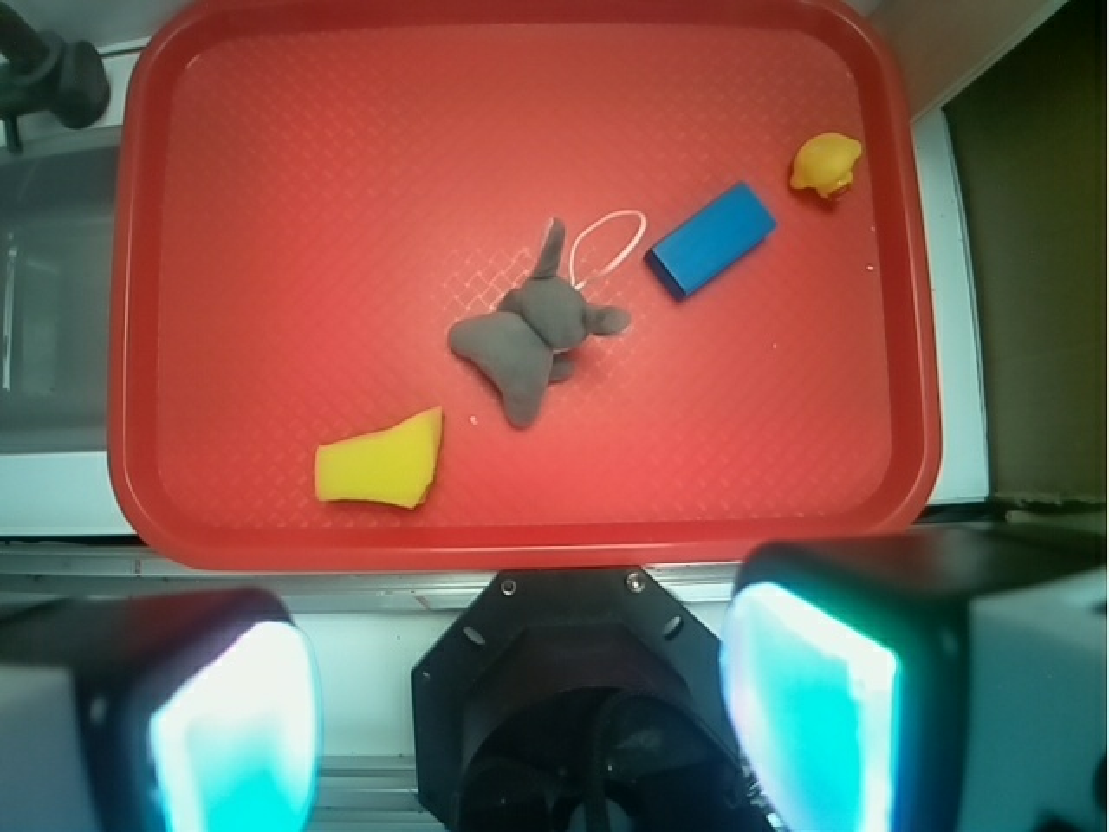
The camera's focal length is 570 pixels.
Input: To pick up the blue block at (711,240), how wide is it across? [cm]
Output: 3 cm wide.
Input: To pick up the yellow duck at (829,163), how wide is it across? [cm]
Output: 3 cm wide.
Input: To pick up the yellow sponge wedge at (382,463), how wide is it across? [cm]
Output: 4 cm wide.
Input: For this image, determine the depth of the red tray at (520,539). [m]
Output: I'd estimate 0.27 m.
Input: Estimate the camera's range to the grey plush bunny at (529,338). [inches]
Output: Looks like 10 in.
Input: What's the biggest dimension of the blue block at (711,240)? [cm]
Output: I make the blue block at (711,240) about 6 cm.
